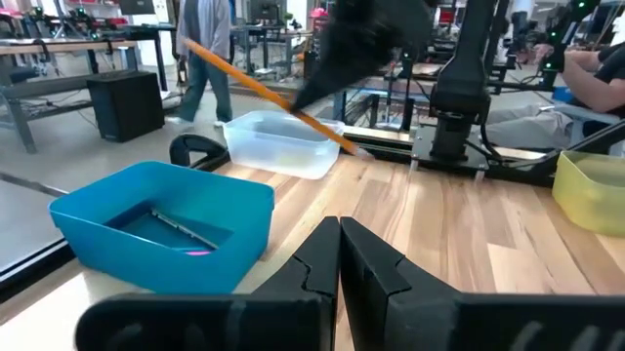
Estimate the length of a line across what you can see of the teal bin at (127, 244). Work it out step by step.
True span ~ 20.5 cm
Edges: (50, 204), (263, 249)
Span in the image = sqrt((263 - 50)**2 + (249 - 204)**2) = 218 px
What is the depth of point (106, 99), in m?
2.795
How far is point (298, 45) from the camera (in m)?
5.227
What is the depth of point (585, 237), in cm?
39.2
